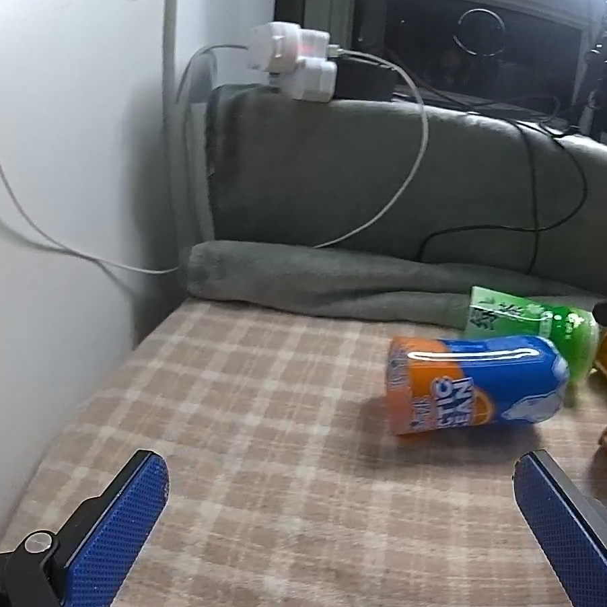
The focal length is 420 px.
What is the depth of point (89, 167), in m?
0.281
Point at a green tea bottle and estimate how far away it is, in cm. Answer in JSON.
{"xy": [539, 324], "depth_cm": 30.6}
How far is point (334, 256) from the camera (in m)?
0.381
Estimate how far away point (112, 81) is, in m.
0.269
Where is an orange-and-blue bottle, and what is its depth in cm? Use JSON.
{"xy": [475, 384], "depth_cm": 24.7}
